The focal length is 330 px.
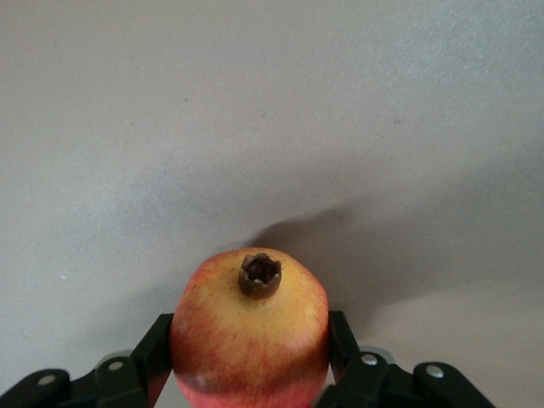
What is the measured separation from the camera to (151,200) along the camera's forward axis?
0.195 m

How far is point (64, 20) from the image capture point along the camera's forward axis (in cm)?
18.1

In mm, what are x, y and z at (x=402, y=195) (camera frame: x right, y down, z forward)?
(65, -5, 166)

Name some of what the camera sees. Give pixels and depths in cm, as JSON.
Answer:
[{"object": "pomegranate", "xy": [251, 332], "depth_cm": 12.6}]

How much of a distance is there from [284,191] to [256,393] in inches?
3.80

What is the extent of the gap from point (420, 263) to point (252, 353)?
101mm

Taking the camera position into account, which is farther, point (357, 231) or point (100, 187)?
point (100, 187)

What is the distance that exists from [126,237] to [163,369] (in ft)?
0.321

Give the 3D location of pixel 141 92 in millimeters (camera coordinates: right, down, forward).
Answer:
(-74, -63, 182)

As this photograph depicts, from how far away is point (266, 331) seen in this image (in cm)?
12.7

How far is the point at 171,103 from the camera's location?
0.589 feet

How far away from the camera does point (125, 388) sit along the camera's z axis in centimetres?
9.4

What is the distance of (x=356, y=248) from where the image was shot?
176mm

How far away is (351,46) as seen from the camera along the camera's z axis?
0.510ft

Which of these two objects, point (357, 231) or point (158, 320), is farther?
point (357, 231)

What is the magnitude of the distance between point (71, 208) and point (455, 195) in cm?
22.3

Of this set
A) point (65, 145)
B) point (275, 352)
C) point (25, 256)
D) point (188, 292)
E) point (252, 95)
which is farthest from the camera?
point (25, 256)

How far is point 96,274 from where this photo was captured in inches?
8.49
